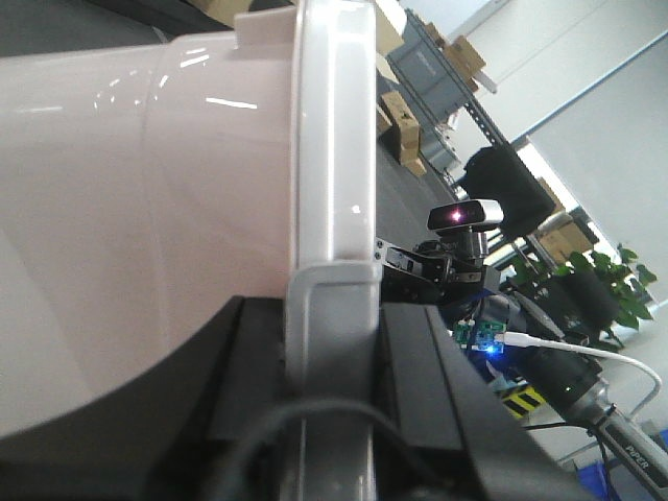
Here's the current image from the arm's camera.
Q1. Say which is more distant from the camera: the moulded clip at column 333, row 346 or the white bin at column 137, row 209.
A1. The white bin

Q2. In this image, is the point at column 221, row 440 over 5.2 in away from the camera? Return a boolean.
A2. False

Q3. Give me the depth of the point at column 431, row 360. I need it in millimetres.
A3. 88 mm

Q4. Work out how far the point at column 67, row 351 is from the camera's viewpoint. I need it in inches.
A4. 6 in

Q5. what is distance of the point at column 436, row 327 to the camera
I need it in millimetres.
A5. 98 mm

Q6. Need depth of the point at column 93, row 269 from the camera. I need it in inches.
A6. 6 in

